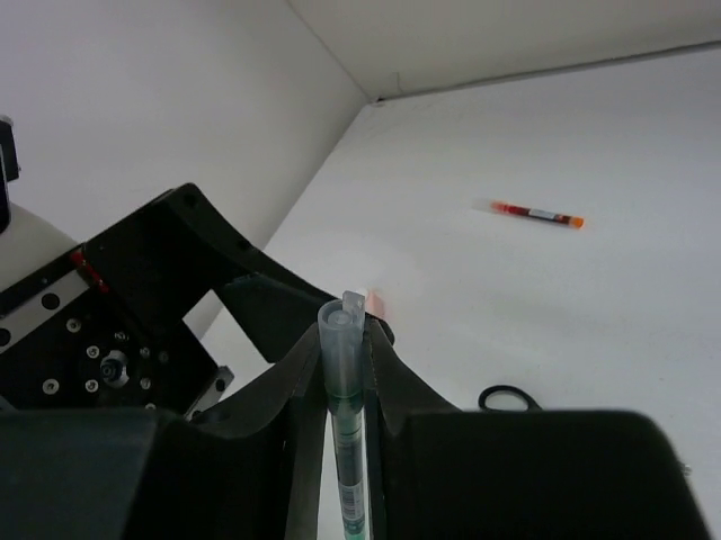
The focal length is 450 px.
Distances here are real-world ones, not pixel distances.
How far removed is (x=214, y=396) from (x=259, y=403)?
0.150 m

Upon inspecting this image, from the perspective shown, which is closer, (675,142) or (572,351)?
(572,351)

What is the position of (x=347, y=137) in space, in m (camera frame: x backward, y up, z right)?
(-0.881, 0.269, -0.030)

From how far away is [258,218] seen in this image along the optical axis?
86.6cm

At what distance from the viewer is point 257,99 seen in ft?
2.712

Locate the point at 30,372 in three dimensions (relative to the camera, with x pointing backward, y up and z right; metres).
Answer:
(-0.159, -0.036, -0.120)

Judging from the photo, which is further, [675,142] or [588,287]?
[675,142]

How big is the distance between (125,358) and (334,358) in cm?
11.5

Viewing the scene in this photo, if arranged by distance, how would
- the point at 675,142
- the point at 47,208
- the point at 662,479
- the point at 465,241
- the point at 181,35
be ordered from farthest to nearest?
the point at 181,35, the point at 47,208, the point at 465,241, the point at 675,142, the point at 662,479

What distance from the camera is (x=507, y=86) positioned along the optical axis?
2.142 feet

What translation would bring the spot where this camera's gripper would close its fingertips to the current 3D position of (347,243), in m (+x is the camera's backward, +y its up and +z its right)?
(-0.530, 0.064, -0.018)

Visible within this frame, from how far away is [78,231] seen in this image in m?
0.692

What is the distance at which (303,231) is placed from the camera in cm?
78.6

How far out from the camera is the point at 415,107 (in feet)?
2.575

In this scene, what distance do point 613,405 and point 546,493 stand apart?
0.369m

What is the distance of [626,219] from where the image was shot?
1.372ft

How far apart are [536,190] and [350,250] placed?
0.274 metres

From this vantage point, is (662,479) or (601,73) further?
(601,73)

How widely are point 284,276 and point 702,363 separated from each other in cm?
31.2

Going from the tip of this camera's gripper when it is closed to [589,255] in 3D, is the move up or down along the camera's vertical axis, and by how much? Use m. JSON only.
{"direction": "up", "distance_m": 0.036}

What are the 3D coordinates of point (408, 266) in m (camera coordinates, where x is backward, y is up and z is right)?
(-0.569, 0.009, 0.058)

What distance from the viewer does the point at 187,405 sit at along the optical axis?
207 millimetres

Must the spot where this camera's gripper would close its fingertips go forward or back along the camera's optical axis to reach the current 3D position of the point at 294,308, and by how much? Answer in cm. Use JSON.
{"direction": "forward", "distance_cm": 5.7}

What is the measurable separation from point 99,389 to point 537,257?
405mm

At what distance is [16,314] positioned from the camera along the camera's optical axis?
6.22 inches

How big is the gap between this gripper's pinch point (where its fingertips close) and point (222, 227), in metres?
0.095

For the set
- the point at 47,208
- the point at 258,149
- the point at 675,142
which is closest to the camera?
the point at 675,142
